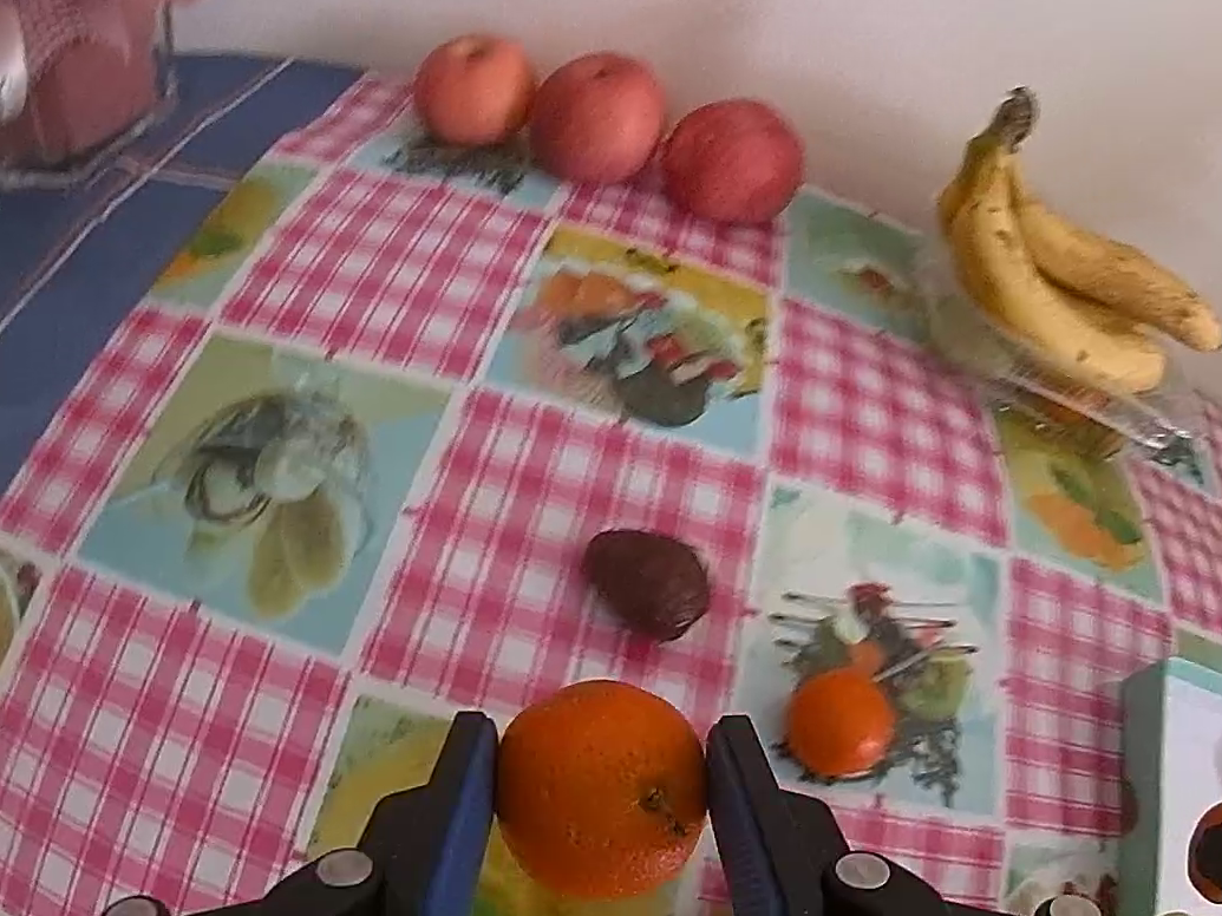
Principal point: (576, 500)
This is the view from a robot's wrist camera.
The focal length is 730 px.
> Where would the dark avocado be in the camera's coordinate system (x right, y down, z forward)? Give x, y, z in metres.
(0.017, 0.014, 0.232)
